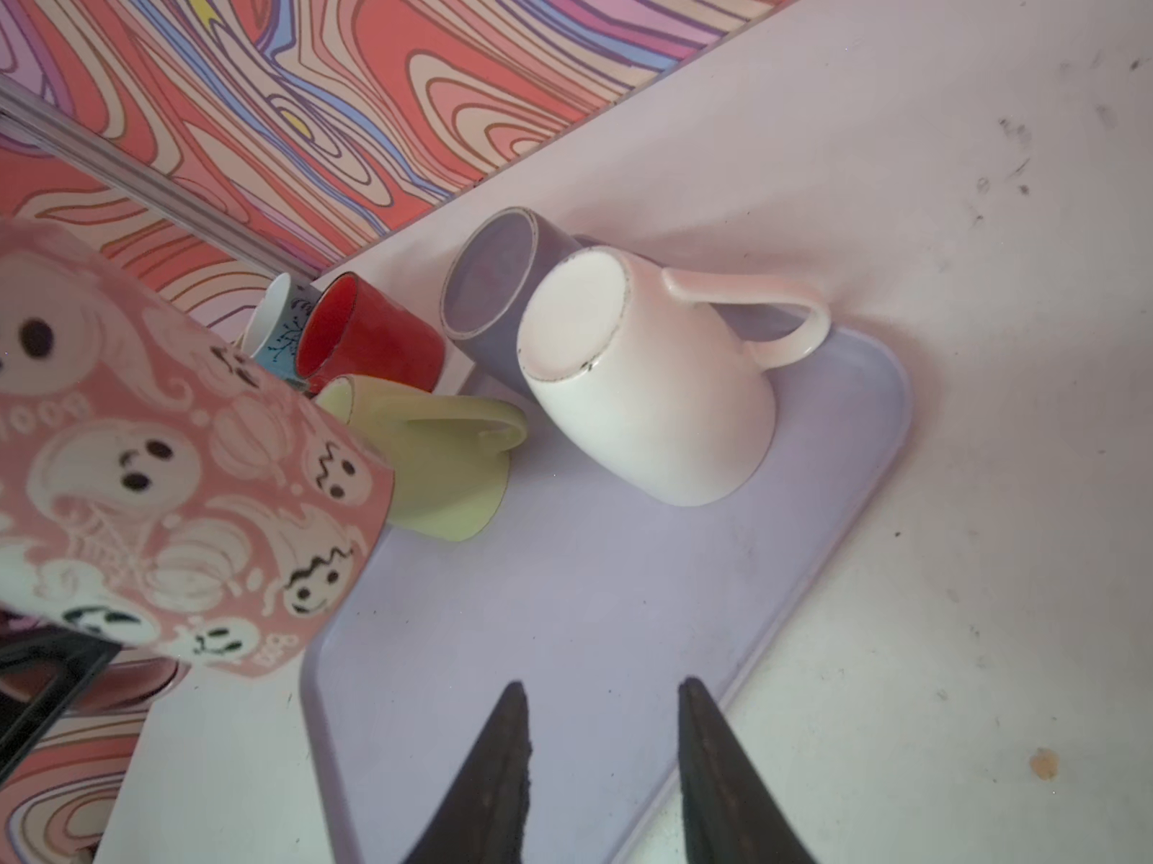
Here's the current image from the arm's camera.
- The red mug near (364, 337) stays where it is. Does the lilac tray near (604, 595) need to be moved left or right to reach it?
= left
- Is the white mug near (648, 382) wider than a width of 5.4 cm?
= Yes
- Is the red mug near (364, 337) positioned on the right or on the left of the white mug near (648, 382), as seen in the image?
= left
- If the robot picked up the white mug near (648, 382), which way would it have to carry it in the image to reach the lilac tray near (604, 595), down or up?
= down
